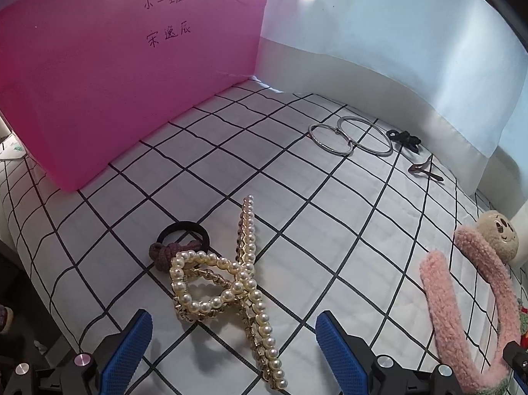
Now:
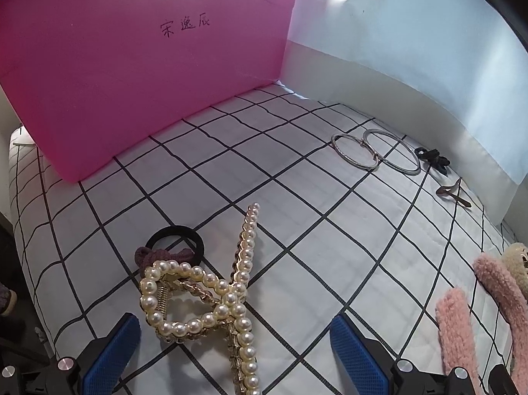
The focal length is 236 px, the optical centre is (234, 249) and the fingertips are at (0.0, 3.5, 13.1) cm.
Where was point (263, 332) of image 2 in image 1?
[269, 304]
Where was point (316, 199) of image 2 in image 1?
[300, 186]
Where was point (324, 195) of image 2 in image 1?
[306, 182]
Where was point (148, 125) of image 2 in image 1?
[138, 131]
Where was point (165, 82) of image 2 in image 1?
[152, 89]
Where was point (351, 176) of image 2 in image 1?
[329, 162]
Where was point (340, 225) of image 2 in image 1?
[323, 207]
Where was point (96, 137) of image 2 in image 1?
[92, 146]
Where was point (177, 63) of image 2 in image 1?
[162, 70]
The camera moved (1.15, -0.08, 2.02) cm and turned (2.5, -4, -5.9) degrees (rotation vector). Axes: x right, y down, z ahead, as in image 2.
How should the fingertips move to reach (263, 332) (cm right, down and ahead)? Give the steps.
Same point in image 1: (269, 304)
Lens distortion: small
Without the rotation = (269, 304) rotated by (-2.5, 4, 5.9) degrees = (280, 320)
Parallax in x = 280 - 263 = 17 px
Pixels from centre = 280 - 234 = 46 px
Depth = (focal length · move right - pixels from centre · move ahead) / parallax = (236 · 1.15 - 46 · 2.02) / 17 = (271.4 - 92.92) / 17 = 178.48 / 17 = 10.5 cm
Right of the camera ≈ 1.4 cm
Down from the camera ≈ 3.9 cm
Offset = (right, down, depth) - fingertips = (1.4, 3.9, 10.5) - (0.0, 3.5, 13.1) = (1.4, 0.4, -2.6) cm
Would closing now pinch that exact spot? maybe
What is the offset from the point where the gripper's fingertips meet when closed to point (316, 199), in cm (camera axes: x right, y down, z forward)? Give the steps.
Same point in image 1: (300, 186)
Lens distortion: small
Without the rotation = (300, 186) rotated by (-2.5, 4, 5.9) degrees = (323, 204)
Parallax in x = 323 - 316 = 7 px, too small to triangulate
Estimated depth ≈ 15.3 cm
Right of the camera ≈ 5.7 cm
Down from the camera ≈ -3.4 cm
Offset = (right, down, depth) - fingertips = (5.7, -3.4, 15.3) - (0.0, 3.5, 13.1) = (5.7, -6.9, 2.2) cm
Would closing now pinch that exact spot? no
